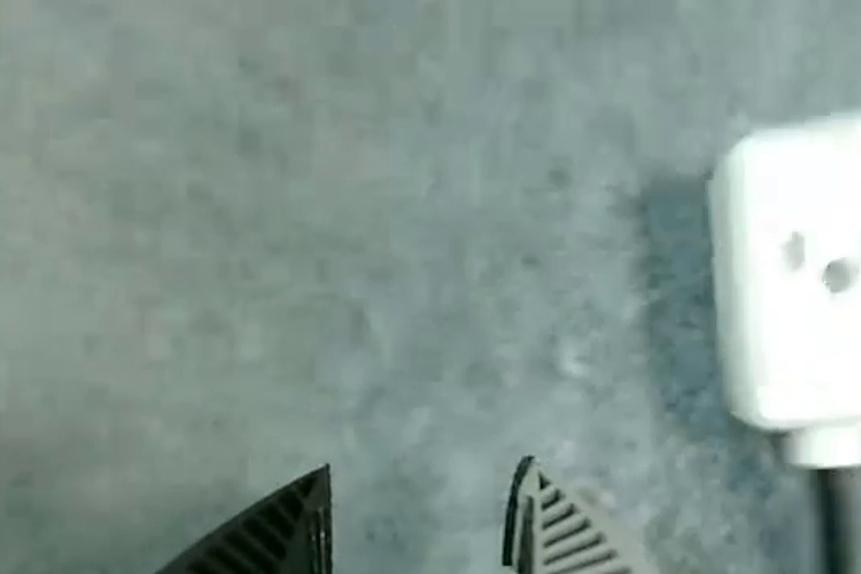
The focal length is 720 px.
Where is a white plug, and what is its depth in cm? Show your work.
Position in the image: (797, 188)
Endpoints: (795, 126), (795, 463)
Size in the image = 463 - 126 = 337 px
Real size ≈ 6.2 cm
Depth = focal length · real size / size in the image = 720 · 6.2 / 337 = 13.2 cm
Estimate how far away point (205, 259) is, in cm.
16.6
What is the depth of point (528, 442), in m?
0.15
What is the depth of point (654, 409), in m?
0.14
